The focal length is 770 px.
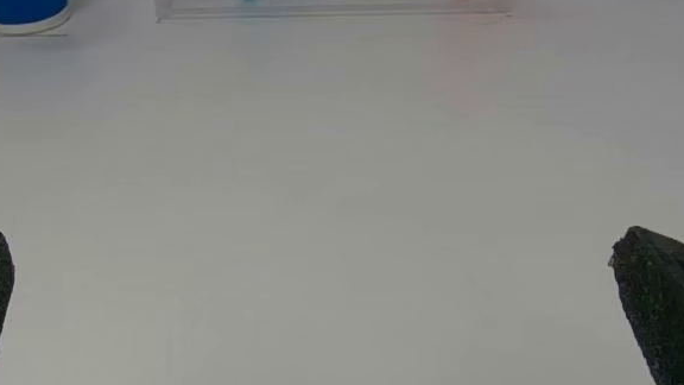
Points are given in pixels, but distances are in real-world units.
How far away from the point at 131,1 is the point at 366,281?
338 mm

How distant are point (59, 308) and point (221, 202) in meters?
0.096

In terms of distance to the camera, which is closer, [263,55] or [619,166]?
[619,166]

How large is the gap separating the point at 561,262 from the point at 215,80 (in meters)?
0.234

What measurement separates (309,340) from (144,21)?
12.71 inches

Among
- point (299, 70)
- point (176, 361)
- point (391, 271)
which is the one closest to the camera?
point (176, 361)

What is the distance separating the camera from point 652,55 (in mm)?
511

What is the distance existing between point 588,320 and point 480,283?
0.045m

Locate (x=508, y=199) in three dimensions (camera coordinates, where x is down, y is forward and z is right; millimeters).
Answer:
(4, 379, 79)

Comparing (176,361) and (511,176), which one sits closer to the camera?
(176,361)

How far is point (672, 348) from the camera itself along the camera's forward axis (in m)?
0.108

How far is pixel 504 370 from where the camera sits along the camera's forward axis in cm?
29.0

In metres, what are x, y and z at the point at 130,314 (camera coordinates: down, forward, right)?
(0.050, 0.305, -0.087)

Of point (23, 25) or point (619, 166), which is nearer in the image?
point (619, 166)

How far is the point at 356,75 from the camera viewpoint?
477mm

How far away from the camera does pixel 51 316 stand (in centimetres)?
30.2

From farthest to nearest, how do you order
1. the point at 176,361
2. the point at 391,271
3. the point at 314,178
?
1. the point at 314,178
2. the point at 391,271
3. the point at 176,361

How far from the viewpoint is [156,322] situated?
30.2cm

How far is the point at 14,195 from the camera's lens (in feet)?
1.209

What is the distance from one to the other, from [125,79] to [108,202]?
0.128m

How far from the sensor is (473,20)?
1.795 feet

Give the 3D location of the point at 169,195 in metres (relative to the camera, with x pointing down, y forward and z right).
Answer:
(0.002, 0.373, -0.086)

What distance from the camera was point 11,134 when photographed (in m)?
0.414
